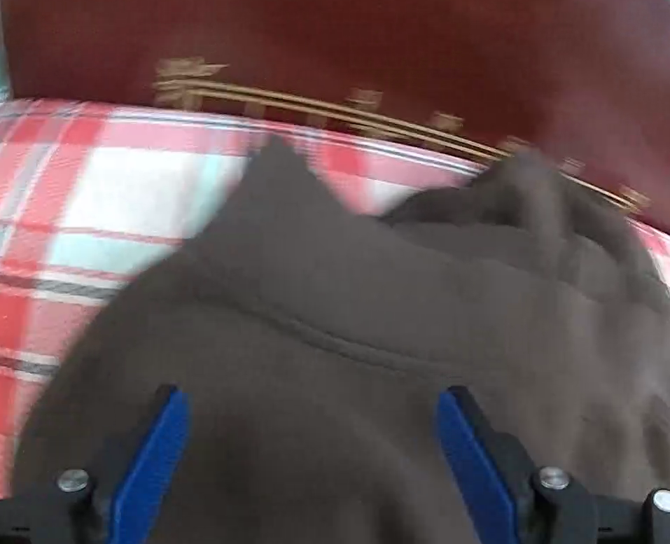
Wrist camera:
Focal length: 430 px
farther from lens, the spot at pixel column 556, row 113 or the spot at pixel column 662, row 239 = spot at pixel column 662, row 239
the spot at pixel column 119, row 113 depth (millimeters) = 310
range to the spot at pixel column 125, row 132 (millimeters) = 298
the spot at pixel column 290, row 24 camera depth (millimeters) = 314
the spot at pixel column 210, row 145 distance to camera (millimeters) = 309
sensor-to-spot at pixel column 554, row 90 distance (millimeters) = 351
